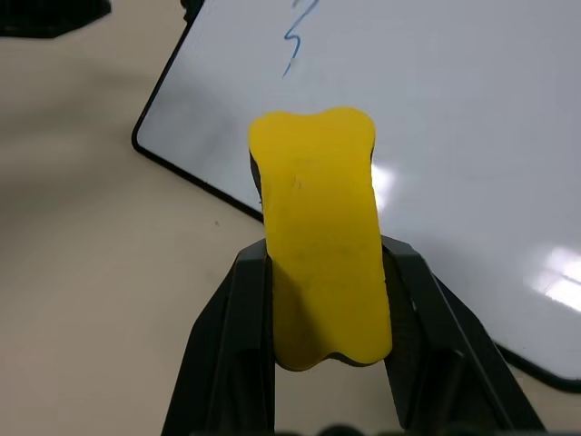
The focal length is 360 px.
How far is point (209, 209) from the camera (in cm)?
20.8
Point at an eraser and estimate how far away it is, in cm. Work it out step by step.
Location: (320, 236)
Edge pixels: (310, 114), (329, 356)
Apparent span = √((329 - 310)² + (356 - 114)²) = 243 px
Real span ≈ 5.9 cm
Distance = focal length · real span / apparent span = 360 · 5.9 / 243 = 8.7 cm
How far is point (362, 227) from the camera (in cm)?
8.2
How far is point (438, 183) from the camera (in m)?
0.165
